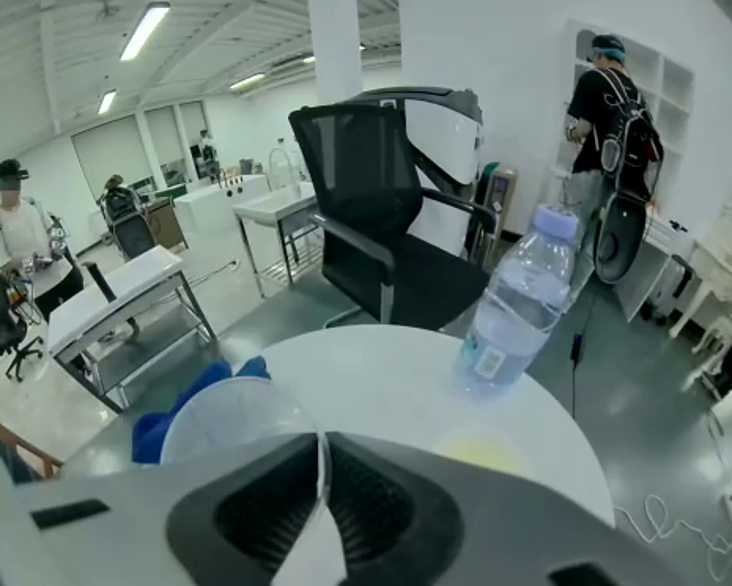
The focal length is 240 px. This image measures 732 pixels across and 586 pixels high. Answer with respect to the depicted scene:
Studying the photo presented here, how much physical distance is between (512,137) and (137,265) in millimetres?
2709

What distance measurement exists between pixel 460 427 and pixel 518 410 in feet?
0.255

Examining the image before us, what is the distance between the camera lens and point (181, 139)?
391.1cm

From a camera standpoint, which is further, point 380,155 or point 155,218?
point 155,218

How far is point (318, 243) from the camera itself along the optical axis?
2.056 metres

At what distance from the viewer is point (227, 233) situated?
2.823 m

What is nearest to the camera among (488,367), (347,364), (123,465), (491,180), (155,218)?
(488,367)

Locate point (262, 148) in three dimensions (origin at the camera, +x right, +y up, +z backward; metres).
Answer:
(-2.360, 3.549, -4.924)

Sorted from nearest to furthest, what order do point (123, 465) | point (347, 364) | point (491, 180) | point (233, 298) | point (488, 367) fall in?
point (488, 367) → point (347, 364) → point (123, 465) → point (491, 180) → point (233, 298)

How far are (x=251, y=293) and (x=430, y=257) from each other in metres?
1.406

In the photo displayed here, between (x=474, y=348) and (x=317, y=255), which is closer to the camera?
(x=474, y=348)

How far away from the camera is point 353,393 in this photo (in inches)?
9.78

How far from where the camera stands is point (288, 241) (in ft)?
4.721

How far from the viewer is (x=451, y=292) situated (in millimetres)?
775

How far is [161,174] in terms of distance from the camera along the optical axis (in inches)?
150.83

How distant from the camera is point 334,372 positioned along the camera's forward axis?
0.882 ft

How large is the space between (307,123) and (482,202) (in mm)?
1391

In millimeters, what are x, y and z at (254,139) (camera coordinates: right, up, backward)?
(-2531, 3790, -4809)

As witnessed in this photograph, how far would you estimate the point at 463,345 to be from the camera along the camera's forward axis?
0.801ft

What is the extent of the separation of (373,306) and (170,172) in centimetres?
620.8

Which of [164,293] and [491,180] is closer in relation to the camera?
[164,293]

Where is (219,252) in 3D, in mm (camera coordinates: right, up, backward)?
(-1670, 500, -2397)

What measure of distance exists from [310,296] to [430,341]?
49.31 inches
